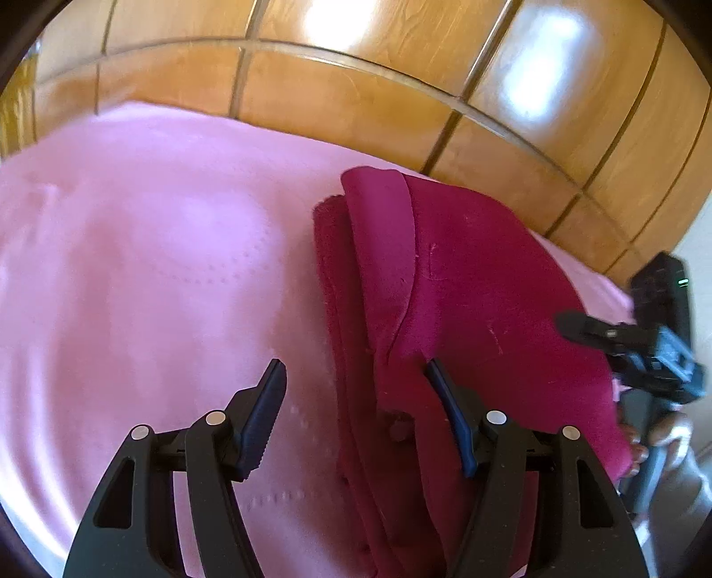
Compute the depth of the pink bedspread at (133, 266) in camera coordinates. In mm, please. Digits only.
143
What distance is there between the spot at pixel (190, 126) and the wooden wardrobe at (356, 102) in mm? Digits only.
277
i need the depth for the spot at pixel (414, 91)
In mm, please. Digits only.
361
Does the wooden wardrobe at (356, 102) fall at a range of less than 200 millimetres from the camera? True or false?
False
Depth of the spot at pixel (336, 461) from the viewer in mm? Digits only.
118
